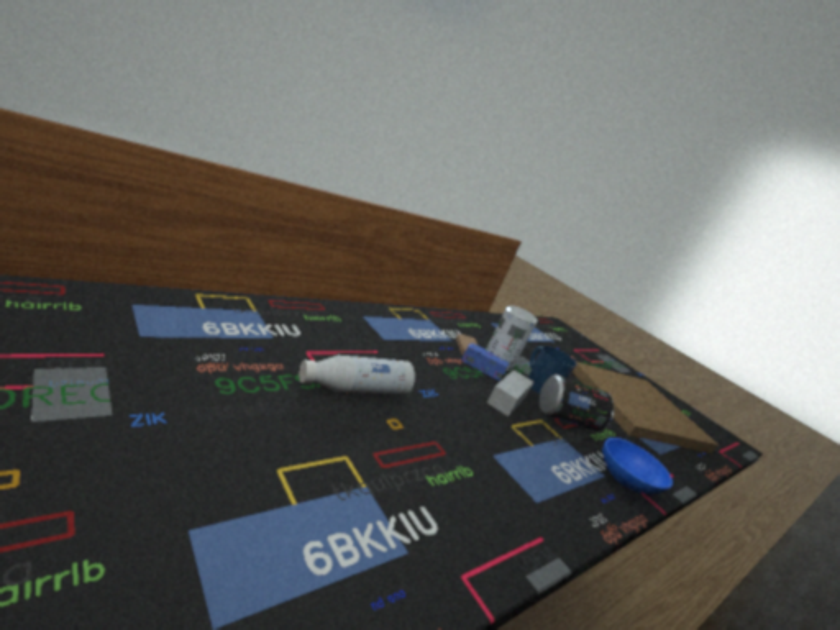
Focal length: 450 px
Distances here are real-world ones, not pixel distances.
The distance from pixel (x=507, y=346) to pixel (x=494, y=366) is 54 millimetres.
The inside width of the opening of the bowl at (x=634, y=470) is 100 millimetres.
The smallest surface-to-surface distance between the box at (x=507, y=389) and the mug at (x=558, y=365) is 50 millimetres.
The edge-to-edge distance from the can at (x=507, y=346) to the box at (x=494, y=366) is 16 millimetres.
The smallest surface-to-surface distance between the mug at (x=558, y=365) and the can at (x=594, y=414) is 23 millimetres.
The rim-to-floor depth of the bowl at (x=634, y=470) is 35 millimetres.
